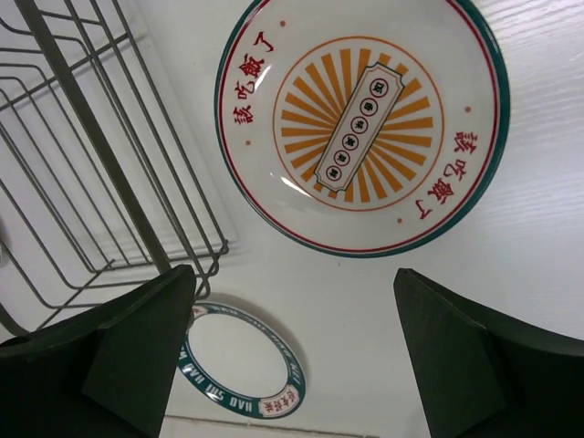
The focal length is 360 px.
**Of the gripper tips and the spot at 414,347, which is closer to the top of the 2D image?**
The gripper tips are closer to the top edge than the spot at 414,347.

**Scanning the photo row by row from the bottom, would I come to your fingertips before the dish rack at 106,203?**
Yes.

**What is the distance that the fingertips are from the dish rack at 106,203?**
I estimate 0.318 m.

